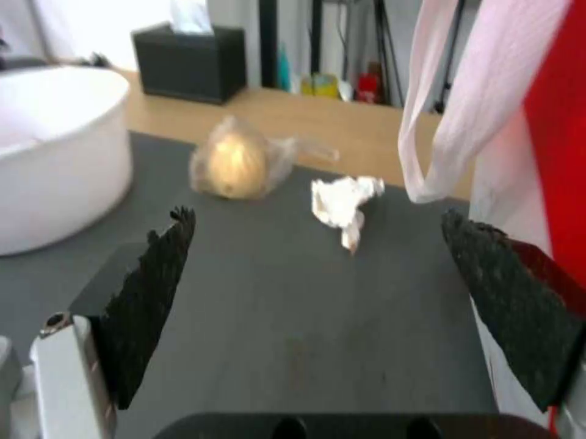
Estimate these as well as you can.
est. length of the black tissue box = 23.0 cm
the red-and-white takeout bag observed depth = 10.8 cm
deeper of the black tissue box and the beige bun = the black tissue box
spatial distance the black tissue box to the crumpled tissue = 43.9 cm
